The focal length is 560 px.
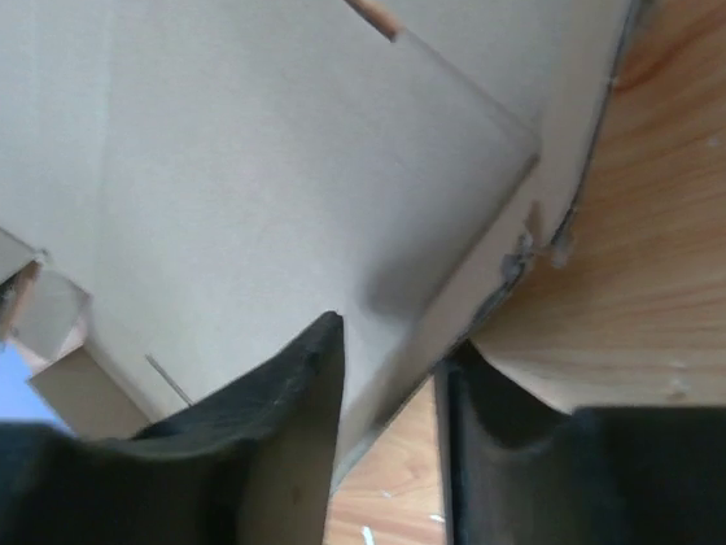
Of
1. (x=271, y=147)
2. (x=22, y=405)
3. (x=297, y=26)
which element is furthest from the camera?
(x=22, y=405)

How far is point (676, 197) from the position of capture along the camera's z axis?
0.305 feet

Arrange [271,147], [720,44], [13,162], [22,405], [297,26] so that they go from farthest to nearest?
[22,405] → [13,162] → [271,147] → [297,26] → [720,44]

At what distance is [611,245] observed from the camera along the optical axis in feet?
0.347

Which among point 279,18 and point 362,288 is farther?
point 362,288

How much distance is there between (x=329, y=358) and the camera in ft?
0.387

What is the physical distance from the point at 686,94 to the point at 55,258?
26.9 centimetres

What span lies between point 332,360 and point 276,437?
0.048 meters

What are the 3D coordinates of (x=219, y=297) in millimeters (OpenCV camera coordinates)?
(-52, 9, 210)

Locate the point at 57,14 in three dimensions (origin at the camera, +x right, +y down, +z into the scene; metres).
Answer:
(-0.098, -0.083, 0.184)

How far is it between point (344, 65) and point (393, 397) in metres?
0.099

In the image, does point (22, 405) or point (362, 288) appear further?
point (22, 405)

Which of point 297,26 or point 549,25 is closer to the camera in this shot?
point 549,25

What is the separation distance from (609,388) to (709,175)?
0.055m

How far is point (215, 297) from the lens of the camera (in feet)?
0.693

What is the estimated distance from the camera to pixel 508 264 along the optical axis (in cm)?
12.1

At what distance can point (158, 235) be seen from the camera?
0.213 metres

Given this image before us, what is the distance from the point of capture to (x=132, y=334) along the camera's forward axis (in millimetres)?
269

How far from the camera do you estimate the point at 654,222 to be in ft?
0.320

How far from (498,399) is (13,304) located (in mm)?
285

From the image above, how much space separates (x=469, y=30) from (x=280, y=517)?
0.089 metres

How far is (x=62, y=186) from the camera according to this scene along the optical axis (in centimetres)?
23.5

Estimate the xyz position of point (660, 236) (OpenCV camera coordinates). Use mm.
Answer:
(55, -7, 98)
